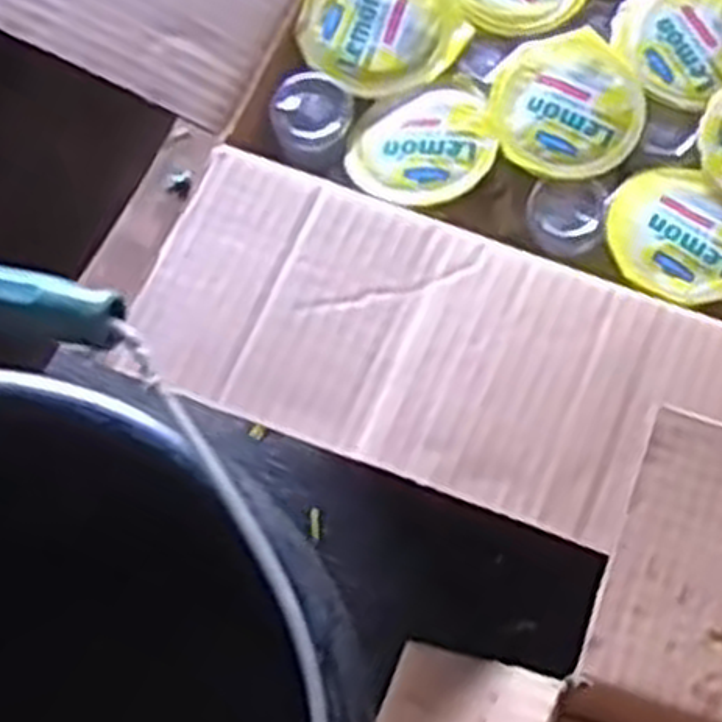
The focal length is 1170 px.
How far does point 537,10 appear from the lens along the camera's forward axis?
576 millimetres

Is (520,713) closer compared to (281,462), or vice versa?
(520,713)

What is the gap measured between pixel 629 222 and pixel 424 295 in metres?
0.102

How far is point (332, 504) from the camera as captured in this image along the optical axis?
616 mm

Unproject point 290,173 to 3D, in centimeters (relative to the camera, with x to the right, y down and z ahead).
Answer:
(-3.0, -8.5, 55.0)

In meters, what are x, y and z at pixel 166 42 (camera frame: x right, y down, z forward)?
(-0.088, -0.148, 0.570)

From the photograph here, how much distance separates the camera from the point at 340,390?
506 mm

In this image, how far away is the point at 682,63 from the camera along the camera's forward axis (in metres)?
0.556

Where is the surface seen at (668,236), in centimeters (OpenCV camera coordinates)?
(14.2, -5.8, 52.6)

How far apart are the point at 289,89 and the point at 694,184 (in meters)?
0.198

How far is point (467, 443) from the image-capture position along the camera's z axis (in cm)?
48.8

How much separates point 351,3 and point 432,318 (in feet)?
0.576

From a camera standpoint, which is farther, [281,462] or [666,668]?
[281,462]

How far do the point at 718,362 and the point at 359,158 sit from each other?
0.197 meters

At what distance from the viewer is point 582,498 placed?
0.477m

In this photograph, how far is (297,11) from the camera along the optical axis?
22.98 inches

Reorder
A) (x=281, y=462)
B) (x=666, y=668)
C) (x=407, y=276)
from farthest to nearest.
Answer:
(x=281, y=462), (x=407, y=276), (x=666, y=668)

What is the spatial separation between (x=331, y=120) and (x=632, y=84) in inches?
5.71

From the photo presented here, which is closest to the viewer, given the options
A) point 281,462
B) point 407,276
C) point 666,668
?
point 666,668

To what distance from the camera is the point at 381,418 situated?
1.633 feet

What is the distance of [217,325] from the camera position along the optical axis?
523 mm

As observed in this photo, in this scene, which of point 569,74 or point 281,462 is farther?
point 281,462

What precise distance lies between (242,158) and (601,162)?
16.6cm
